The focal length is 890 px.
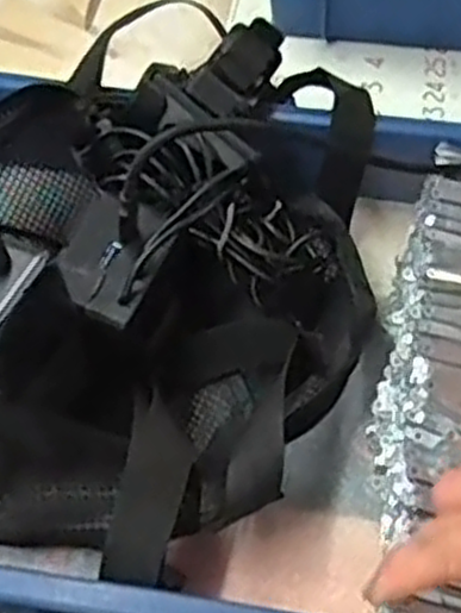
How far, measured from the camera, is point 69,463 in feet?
1.355

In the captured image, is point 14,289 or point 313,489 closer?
point 14,289

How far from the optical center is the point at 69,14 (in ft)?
2.126

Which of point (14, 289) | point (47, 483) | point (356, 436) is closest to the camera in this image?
point (14, 289)

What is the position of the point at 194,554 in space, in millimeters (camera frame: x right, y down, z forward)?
(-16, 118, 438)

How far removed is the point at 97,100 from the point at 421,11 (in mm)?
241

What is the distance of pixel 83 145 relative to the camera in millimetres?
485

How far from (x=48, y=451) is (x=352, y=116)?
9.25 inches

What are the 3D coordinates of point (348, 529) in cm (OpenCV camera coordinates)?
(5.8, 10.8, 43.7)

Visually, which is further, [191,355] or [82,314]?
[191,355]

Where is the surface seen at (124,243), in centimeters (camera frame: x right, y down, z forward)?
(-5.1, -3.1, 44.4)

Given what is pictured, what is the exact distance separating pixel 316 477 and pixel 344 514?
0.93 inches

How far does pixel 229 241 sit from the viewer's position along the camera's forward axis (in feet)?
1.507

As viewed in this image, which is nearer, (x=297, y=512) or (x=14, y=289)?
(x=14, y=289)

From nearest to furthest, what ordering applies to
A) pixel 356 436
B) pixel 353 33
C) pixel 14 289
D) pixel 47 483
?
pixel 14 289, pixel 47 483, pixel 356 436, pixel 353 33

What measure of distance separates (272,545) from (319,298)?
0.426 feet

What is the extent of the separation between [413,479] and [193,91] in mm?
223

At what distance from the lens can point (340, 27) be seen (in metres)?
0.616

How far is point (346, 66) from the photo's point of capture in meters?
0.610

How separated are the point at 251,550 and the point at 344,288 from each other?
5.73 inches

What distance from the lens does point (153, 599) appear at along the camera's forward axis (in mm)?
363

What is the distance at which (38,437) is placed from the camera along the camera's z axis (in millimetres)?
412

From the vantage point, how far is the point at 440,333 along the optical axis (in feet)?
1.314
